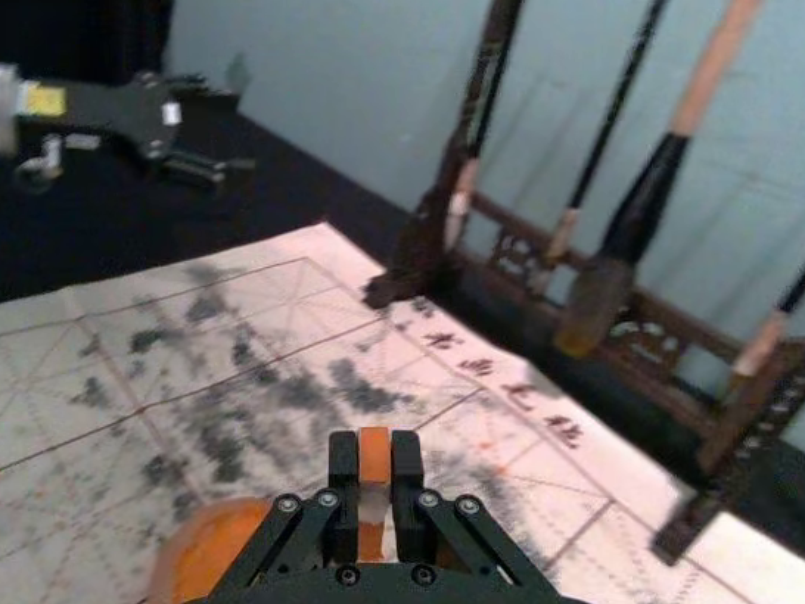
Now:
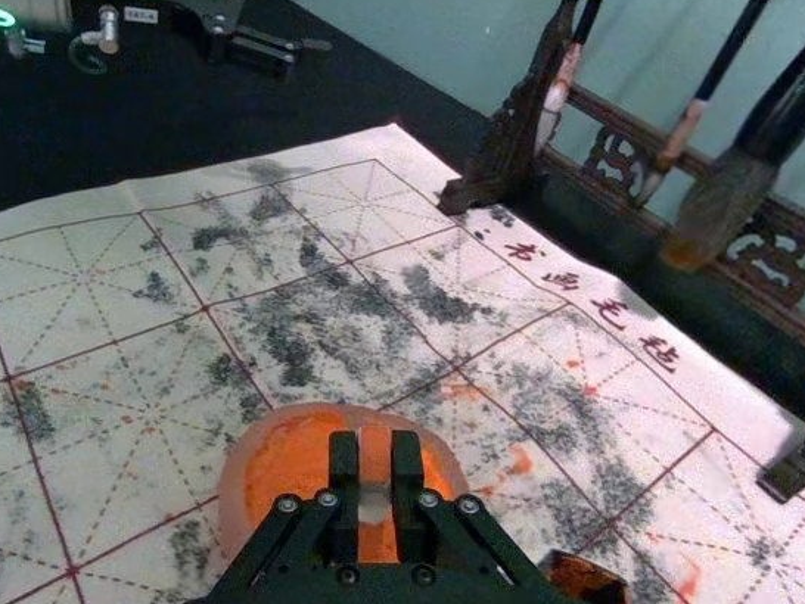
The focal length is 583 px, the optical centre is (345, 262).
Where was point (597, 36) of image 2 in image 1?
[494, 149]
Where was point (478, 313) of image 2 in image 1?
[399, 402]
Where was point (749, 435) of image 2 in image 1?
[642, 503]
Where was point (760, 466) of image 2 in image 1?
[652, 531]
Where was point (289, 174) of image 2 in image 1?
[224, 275]
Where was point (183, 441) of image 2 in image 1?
[116, 544]
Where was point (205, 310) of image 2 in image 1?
[140, 412]
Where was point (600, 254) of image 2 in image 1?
[511, 340]
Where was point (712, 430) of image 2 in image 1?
[610, 501]
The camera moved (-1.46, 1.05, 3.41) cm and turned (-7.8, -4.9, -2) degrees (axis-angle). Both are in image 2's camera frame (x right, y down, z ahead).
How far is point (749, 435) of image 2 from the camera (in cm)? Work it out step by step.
In image 1: (642, 503)
Lens distortion: small
Without the rotation = (642, 503) rotated by (7.8, 4.9, 2) degrees = (684, 434)
Disparity in x = 684 - 749 = -65 px
Pixels from centre = 684 - 345 = 339 px
Depth = (focal length * move right - pixels from centre * move ahead) / disparity = (583 * (-1.46) - 339 * 3.41) / (-65) = (-851.18 - 1155.99) / (-65) = -2007.17 / (-65) = 30.9 cm
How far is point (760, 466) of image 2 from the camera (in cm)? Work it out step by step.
In image 1: (652, 531)
Lens distortion: small
Without the rotation = (652, 531) rotated by (7.8, 4.9, 2) degrees = (692, 461)
Disparity in x = 692 - 760 = -68 px
Pixels from centre = 692 - 345 = 347 px
Depth = (focal length * move right - pixels from centre * move ahead) / disparity = (583 * (-1.46) - 347 * 3.41) / (-68) = (-851.18 - 1183.27) / (-68) = -2034.45 / (-68) = 29.9 cm
